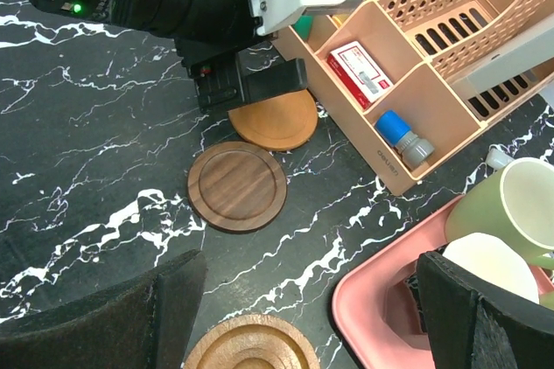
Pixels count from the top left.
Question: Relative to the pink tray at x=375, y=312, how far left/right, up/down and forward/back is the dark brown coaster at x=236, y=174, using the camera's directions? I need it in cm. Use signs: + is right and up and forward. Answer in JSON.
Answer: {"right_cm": -12.8, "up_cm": 12.6, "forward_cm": 0.5}

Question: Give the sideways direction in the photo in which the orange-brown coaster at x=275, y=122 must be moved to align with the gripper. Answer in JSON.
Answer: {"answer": "right"}

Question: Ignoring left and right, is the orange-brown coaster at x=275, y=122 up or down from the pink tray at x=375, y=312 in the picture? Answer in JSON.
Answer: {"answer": "up"}

